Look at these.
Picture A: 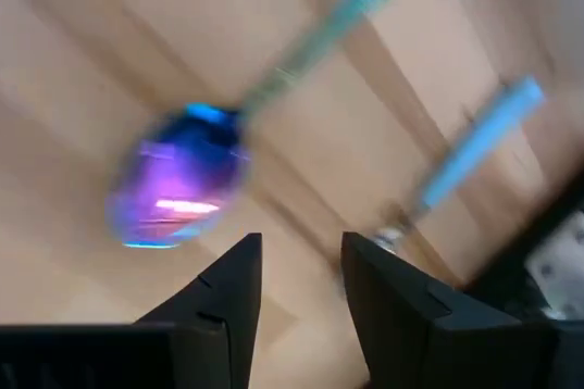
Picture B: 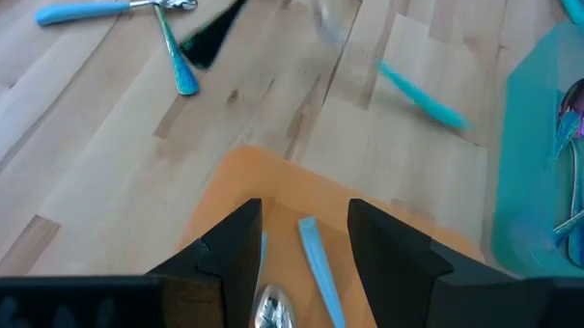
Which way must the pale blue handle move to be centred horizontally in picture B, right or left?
right
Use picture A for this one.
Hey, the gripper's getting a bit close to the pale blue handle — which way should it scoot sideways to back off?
left
